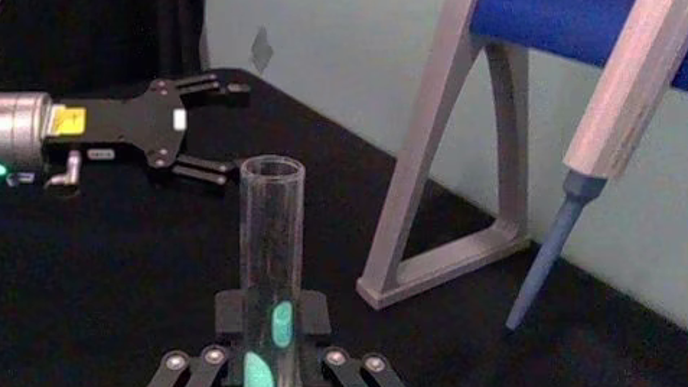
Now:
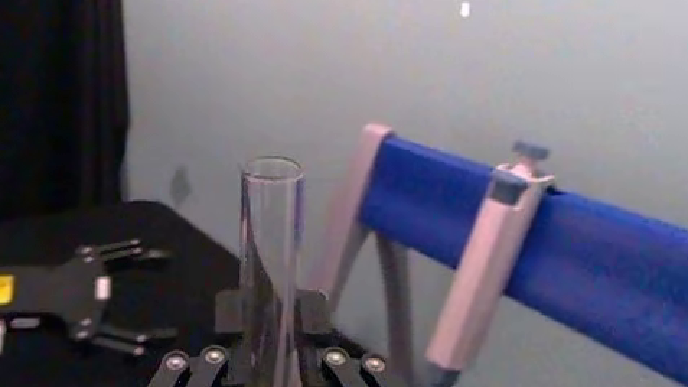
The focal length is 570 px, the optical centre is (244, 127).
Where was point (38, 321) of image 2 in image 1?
[113, 152]
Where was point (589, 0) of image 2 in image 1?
out of view
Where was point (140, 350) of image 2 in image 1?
[222, 179]
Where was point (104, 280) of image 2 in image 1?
[181, 112]
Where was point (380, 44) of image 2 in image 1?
out of view
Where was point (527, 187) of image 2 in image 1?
out of view
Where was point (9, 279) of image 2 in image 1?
[81, 111]
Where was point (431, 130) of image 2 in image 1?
out of view
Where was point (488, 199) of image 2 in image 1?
out of view
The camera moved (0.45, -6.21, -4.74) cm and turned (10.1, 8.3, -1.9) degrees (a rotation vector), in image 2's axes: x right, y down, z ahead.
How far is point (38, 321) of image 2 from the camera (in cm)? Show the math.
Same point in image 1: (113, 152)
Lens distortion: small
Without the rotation = (113, 152) rotated by (-10.1, -8.3, 1.9) degrees = (15, 252)
Shift in y = 252 - 321 = -69 px
Pixels from centre = 252 - 127 = 125 px
Depth = (focal length × move down - pixels from centre × move ahead) / shift = (570 × (-6.21) - 125 × (-4.74)) / (-69) = (-3539.7 - (-592.5)) / (-69) = -2947.2 / (-69) = 42.7 cm
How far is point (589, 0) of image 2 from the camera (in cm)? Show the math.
Same point in image 1: out of view, so can't triangulate
Depth by eye ≈ 39.0 cm
